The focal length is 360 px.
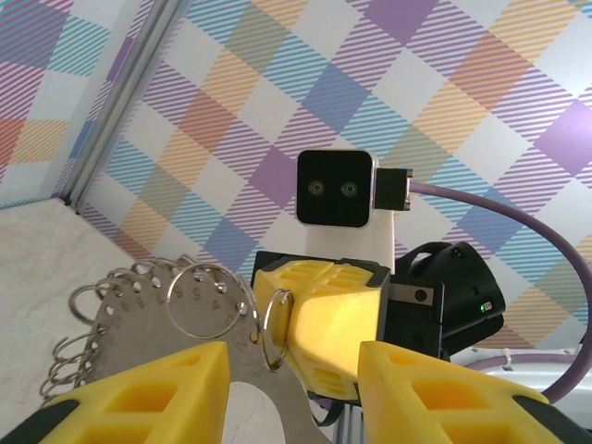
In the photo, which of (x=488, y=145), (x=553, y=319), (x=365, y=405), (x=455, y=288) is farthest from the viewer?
(x=553, y=319)

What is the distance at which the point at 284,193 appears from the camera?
70.1 cm

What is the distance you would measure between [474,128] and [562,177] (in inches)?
6.55

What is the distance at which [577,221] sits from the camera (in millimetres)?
612

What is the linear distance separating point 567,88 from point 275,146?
0.484 m

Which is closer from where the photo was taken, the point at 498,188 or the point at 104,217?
the point at 498,188

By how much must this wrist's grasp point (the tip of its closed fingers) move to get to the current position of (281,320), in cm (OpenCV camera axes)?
(-0.4, -0.5, 2.0)

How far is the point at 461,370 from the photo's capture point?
0.238 ft

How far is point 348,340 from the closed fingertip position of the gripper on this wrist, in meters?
0.032

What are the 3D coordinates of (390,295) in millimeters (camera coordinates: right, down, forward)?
(52, 38, 188)

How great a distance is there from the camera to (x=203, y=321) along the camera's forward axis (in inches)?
4.44

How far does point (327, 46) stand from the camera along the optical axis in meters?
0.622

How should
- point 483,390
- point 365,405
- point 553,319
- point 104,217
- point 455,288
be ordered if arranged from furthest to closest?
point 104,217, point 553,319, point 455,288, point 365,405, point 483,390

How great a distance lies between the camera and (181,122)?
0.709 metres

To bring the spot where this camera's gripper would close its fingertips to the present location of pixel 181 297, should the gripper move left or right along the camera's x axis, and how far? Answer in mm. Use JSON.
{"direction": "left", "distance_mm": 35}

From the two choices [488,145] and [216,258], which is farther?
[216,258]

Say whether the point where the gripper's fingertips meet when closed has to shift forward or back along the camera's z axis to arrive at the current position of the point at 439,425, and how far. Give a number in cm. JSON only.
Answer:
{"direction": "back", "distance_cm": 3.6}

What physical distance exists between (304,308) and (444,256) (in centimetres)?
17.4

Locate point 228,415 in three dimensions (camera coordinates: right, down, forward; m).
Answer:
(-0.097, 0.302, 0.565)

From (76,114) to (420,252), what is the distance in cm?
65.2

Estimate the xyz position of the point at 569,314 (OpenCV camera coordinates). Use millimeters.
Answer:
(504, 165, 650)

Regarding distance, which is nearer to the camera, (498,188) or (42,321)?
(42,321)

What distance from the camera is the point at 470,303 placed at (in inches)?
9.27

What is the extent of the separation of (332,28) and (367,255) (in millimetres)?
543

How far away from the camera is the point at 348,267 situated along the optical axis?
0.539 feet

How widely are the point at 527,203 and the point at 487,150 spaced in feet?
0.382

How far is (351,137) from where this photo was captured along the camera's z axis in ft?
2.135
